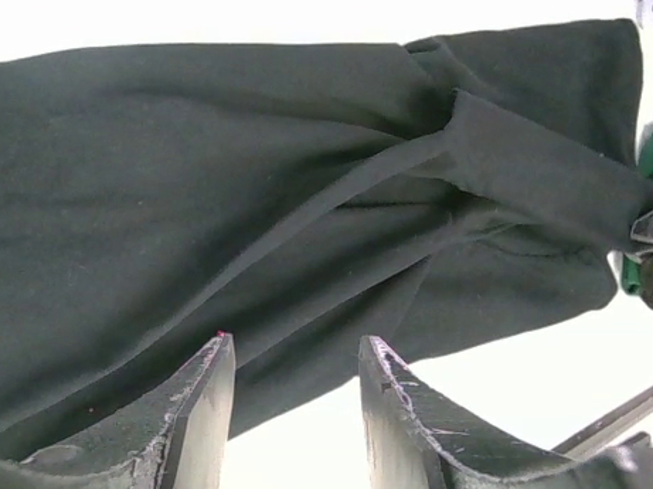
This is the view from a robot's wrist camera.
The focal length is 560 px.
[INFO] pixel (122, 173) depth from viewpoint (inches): 10.2
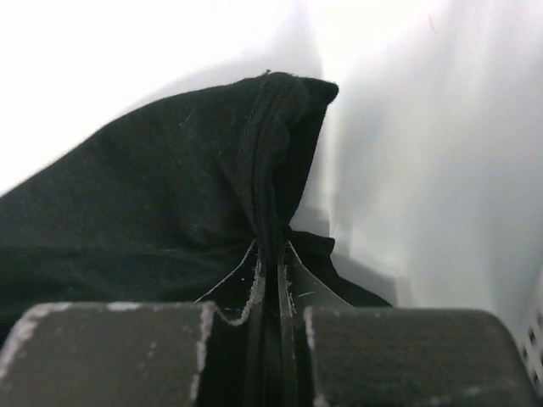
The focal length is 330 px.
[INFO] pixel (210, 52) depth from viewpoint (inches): 5.4
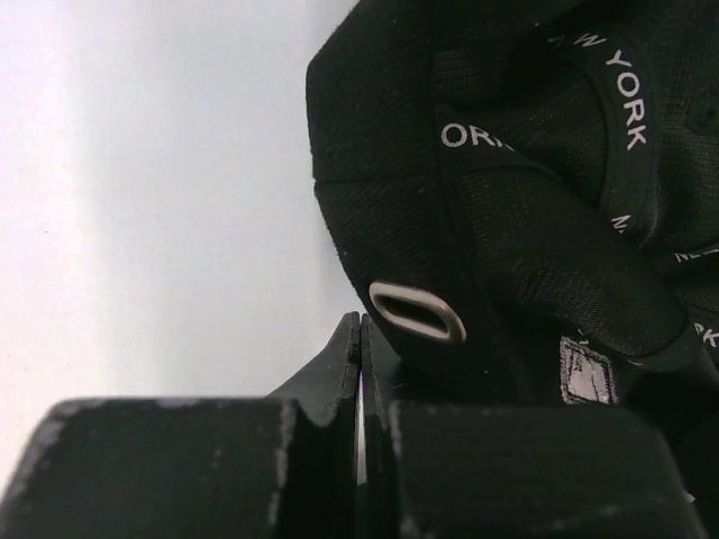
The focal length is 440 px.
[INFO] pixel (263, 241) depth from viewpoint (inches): 8.1
